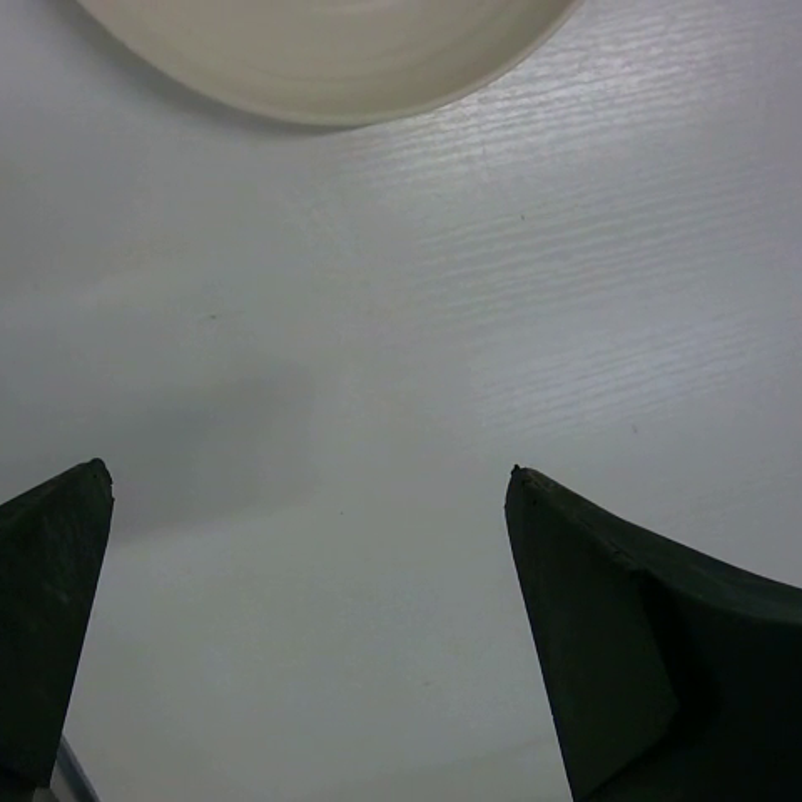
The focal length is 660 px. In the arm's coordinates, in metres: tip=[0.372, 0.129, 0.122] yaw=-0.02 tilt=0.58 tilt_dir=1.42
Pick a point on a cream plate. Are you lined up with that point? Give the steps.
Cream plate: at (321, 62)
Going straight down, the gripper lands at: (300, 368)
Gap right in the picture ≈ 0.009 m
Gap up in the picture ≈ 0.105 m
Picture right, in the arm's axes = (cos(yaw), sin(yaw)) = (cos(-0.02), sin(-0.02)) = (1.000, -0.020)
Picture up, in the arm's axes = (-sin(yaw), cos(yaw)) = (0.020, 1.000)
Move = gap right × picture right + gap up × picture up = 0.009 × (1.000, -0.020) + 0.105 × (0.020, 1.000) = (0.011, 0.105) m
Goal = tip + move = (0.372, 0.129) + (0.011, 0.105) = (0.383, 0.234) m
Distance to move = √(0.011² + 0.105²) = 0.106 m
Lined up (within 0.02 m)? 0.106 ≥ 0.02, so no
